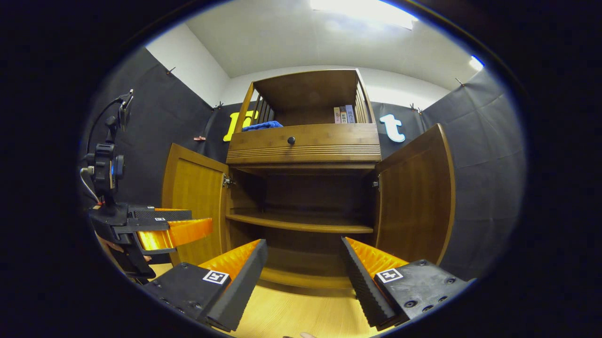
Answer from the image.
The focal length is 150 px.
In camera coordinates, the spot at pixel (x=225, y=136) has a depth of 106.6 cm.
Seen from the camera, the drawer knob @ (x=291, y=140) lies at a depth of 48.4 cm.
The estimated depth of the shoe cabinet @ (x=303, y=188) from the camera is 83.2 cm.
